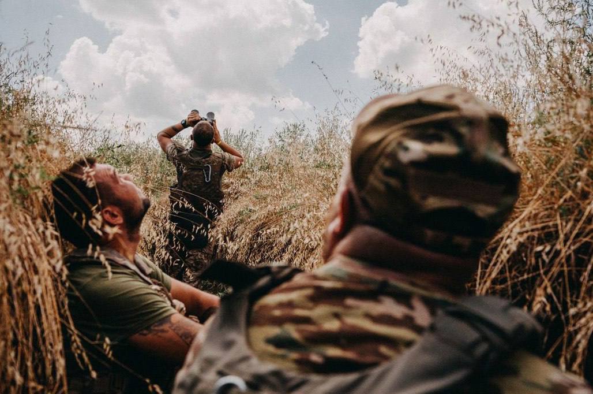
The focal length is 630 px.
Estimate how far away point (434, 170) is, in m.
1.380
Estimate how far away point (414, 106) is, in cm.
142.0
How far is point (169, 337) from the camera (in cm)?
200.6
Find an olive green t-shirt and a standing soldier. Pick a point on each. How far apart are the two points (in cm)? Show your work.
Olive green t-shirt: pixel (115, 295), depth ≈ 200.9 cm
Standing soldier: pixel (195, 192), depth ≈ 419.2 cm
Gap across the image ≈ 36.0 cm
Depth gap = 419.2 - 200.9 = 218.3 cm
Total distance = sqrt(gap across the image^2 + depth gap^2) = sqrt(36.0^2 + 218.3^2) = 221.2 cm
